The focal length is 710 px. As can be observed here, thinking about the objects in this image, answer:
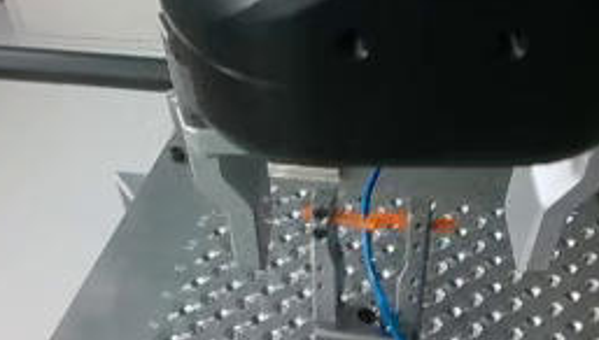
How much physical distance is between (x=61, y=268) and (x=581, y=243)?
3.903ft

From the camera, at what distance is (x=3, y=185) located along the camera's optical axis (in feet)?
5.239

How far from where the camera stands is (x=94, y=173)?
1601 millimetres

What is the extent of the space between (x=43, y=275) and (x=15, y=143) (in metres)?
0.449

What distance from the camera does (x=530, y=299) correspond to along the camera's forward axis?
362 millimetres

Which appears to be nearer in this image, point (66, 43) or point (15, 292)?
point (15, 292)

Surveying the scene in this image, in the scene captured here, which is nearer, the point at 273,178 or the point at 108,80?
the point at 273,178

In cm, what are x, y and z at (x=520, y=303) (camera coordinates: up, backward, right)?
(-7.0, -36.1, 11.6)

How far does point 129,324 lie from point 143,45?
1674 millimetres

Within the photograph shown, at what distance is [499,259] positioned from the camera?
0.387 metres

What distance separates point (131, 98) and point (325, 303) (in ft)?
5.508

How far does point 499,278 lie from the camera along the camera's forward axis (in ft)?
1.231

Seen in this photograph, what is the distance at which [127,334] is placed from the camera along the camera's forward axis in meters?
0.364

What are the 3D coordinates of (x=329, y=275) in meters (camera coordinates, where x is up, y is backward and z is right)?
(-0.029, -0.194, 0.008)

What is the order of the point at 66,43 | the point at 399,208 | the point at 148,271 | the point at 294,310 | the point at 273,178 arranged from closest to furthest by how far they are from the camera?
the point at 294,310 → the point at 148,271 → the point at 399,208 → the point at 273,178 → the point at 66,43

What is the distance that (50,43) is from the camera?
2006mm

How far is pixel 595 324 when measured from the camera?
13.65 inches

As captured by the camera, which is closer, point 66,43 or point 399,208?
point 399,208

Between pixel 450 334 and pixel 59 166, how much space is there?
142.2 cm

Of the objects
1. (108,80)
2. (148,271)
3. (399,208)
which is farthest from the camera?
(108,80)

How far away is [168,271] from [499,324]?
18.1cm

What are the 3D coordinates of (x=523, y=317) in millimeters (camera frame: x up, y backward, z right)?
(-76, -353, 114)

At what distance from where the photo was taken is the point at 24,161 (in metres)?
1.653
